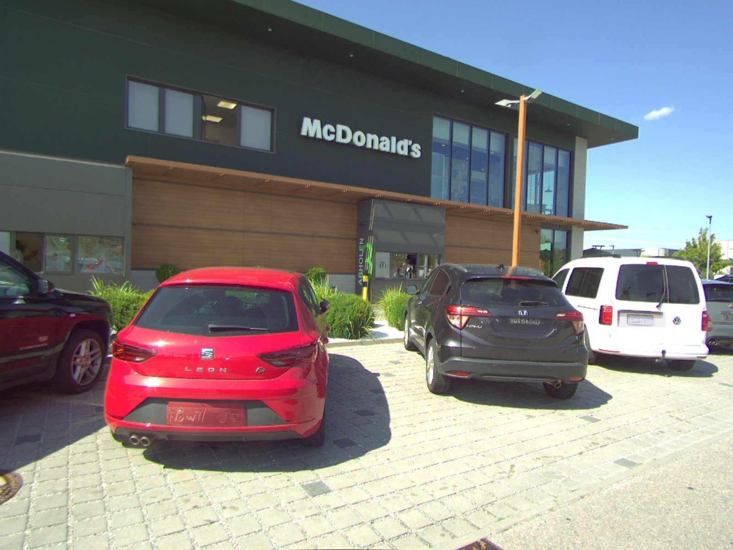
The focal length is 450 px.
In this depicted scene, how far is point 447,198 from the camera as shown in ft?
59.8

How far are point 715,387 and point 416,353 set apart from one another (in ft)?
13.8

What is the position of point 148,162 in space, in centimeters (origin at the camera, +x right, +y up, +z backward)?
(-612, 304, -1241)

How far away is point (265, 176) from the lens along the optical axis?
14.1 m

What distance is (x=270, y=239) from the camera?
15.8m

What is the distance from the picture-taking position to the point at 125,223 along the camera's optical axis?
12.2m

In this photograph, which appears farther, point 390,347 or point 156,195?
point 156,195

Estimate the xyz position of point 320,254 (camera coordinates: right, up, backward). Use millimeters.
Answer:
(-1745, 731, -16914)

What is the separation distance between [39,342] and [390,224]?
1385 cm

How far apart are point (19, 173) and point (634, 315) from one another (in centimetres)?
1361

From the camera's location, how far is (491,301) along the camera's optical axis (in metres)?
5.08

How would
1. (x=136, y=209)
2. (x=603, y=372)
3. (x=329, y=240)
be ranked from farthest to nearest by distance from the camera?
(x=329, y=240), (x=136, y=209), (x=603, y=372)

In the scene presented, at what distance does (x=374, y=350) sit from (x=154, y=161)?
27.9ft

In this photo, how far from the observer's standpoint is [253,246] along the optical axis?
15435mm

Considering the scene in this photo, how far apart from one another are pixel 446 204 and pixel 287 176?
317 inches

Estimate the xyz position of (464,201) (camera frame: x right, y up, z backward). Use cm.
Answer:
(403, 292, -1881)

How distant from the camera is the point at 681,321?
23.8 feet

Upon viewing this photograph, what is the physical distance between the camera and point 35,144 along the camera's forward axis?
1190 centimetres

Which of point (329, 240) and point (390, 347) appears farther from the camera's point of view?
point (329, 240)

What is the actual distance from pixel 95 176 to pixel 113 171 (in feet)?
1.52

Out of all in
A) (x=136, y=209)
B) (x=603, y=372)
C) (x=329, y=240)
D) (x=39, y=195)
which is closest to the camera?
(x=603, y=372)

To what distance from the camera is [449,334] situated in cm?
516
